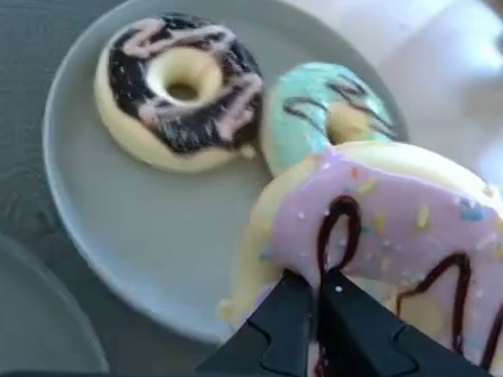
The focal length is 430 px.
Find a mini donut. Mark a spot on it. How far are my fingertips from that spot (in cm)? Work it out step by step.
Where the fingertips would meet: at (301, 290), depth: about 11.0 cm
Mini donut: at (173, 52), depth: about 20.8 cm
Ahead = object depth - fingertip depth = 20.8 - 11.0 = 9.8 cm
Right of the fingertips: about -5.3 cm
Down from the fingertips: about -9.8 cm
Straight-line distance = sqrt(ahead^2 + right^2 + down^2) = sqrt(9.8^2 + (-5.3)^2 + (-9.8)^2) = 14.8 cm
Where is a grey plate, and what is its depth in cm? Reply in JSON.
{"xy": [153, 221], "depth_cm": 20.6}
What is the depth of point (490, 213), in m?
0.095
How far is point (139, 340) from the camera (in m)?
0.191
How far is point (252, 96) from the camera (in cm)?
21.5
